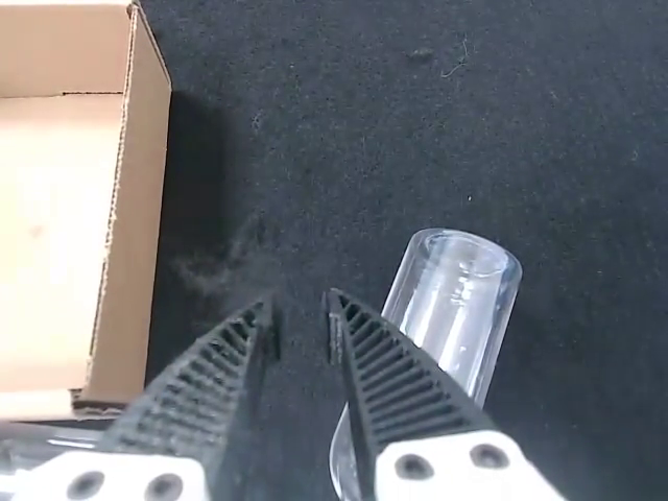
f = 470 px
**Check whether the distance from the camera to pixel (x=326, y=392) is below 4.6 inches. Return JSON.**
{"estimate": false}

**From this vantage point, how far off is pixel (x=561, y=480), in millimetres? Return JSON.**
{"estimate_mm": 171}

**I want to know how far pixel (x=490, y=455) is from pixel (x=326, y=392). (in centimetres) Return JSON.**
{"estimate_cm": 10.9}

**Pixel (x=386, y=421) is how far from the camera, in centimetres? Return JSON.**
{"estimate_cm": 8.7}

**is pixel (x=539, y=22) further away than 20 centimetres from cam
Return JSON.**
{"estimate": true}

